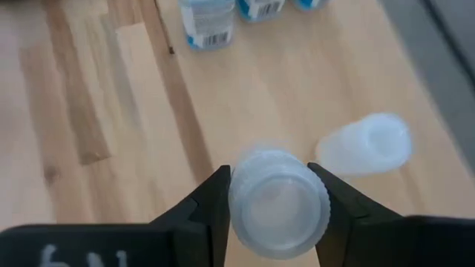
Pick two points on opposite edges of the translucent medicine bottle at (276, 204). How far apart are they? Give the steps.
True size ≈ 3.3 cm
Opposite edges: (228, 204), (329, 204)
Apparent size = 329 − 228 = 101 px
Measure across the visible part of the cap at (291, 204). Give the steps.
True size ≈ 3.3 cm
Opposite edges: (228, 204), (329, 204)
Apparent size = 329 − 228 = 101 px
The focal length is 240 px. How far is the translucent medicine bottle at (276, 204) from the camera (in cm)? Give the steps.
Depth = focal length × true size ÷ apparent size = 240 × 3.3 ÷ 101 = 7.8 cm
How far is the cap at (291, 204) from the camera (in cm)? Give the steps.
Depth = focal length × true size ÷ apparent size = 240 × 3.3 ÷ 101 = 7.8 cm
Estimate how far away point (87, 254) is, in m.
0.037
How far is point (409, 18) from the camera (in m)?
1.175
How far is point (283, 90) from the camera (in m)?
0.197
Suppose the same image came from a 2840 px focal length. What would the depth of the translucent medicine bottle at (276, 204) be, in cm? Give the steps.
Depth = focal length × true size ÷ apparent size = 2840 × 3.3 ÷ 101 = 92.8 cm
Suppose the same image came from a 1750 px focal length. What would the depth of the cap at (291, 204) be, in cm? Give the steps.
Depth = focal length × true size ÷ apparent size = 1750 × 3.3 ÷ 101 = 57.2 cm
